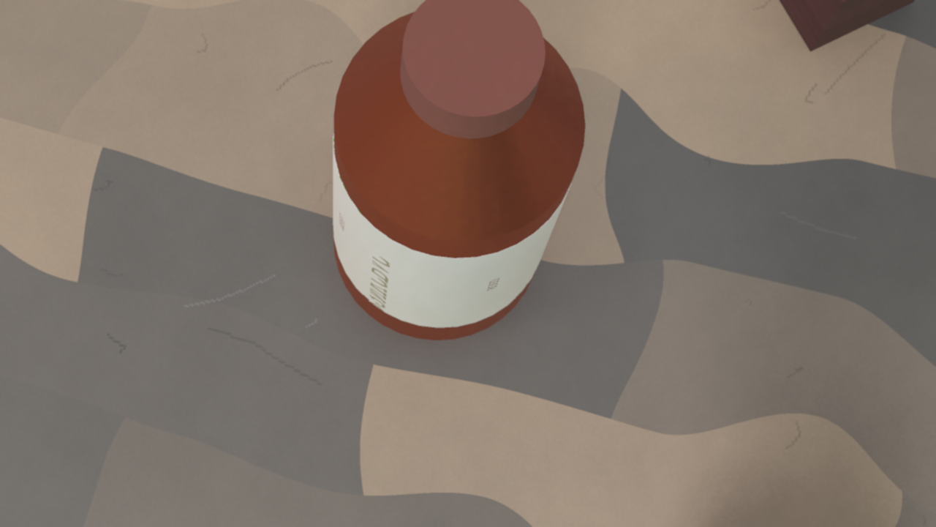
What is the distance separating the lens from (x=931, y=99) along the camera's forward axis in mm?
522

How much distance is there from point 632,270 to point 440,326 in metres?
0.062

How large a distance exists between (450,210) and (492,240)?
0.048ft

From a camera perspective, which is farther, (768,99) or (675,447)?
(768,99)

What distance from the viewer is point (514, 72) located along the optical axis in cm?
36.7

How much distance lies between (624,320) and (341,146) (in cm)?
12.6

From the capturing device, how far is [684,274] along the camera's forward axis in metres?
0.501

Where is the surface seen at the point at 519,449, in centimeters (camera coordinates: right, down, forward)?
(1.4, 5.1, 48.3)

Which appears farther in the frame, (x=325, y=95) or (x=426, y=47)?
(x=325, y=95)

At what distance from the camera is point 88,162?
0.497 m

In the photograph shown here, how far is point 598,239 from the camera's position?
1.647ft

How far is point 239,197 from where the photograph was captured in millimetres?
498

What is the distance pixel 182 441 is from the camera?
0.477 m

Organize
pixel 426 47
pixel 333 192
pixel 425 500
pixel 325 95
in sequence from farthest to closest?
1. pixel 325 95
2. pixel 425 500
3. pixel 333 192
4. pixel 426 47

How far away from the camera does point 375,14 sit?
51.6cm

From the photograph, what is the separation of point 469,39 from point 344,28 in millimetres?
152

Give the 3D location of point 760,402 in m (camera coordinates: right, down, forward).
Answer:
(0.082, 0.039, 0.492)

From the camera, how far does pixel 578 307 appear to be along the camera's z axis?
0.496 m

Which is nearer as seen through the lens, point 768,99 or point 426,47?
point 426,47

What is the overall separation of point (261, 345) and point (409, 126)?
0.124 m

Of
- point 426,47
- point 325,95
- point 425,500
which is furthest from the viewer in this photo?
point 325,95

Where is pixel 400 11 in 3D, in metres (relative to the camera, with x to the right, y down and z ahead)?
(-0.020, -0.074, 0.517)
